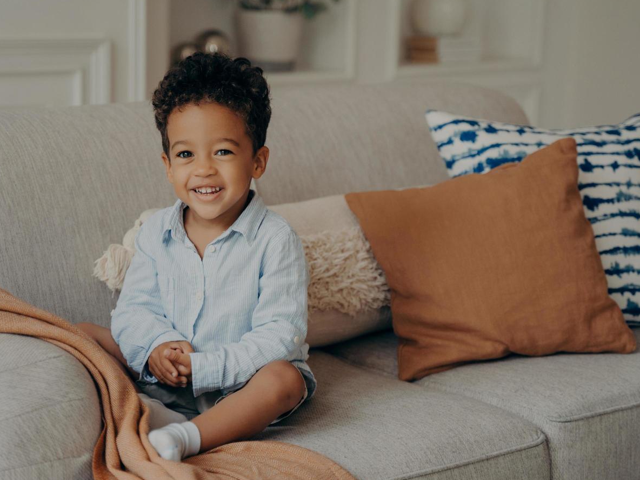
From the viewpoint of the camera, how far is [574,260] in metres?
1.85

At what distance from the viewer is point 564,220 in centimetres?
186

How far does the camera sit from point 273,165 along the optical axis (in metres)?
2.00

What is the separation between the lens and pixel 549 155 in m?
1.92

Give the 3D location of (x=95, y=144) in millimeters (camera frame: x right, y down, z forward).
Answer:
(-442, -188, 1793)

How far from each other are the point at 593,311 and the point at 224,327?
0.78 meters

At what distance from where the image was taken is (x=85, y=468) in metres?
1.20

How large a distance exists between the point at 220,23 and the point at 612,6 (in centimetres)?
183

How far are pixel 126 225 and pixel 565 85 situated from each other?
316 centimetres

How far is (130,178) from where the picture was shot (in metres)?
1.79

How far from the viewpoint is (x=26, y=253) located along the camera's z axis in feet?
5.38

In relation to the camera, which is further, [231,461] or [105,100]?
[105,100]

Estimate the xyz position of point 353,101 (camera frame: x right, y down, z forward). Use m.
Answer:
(0.08, -0.34, 2.25)

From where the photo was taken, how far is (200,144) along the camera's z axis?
1433 millimetres

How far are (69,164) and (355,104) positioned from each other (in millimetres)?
779

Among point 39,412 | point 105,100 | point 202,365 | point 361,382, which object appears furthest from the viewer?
point 105,100

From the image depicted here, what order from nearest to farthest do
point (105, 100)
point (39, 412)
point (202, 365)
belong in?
point (39, 412) < point (202, 365) < point (105, 100)

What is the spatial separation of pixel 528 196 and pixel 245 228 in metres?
0.65

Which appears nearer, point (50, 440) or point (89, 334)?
point (50, 440)

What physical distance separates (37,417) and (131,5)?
78.1 inches

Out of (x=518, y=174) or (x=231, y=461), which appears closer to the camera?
(x=231, y=461)

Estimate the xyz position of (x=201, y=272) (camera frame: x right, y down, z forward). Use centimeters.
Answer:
(-20, 5, 151)

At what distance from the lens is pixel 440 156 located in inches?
88.4
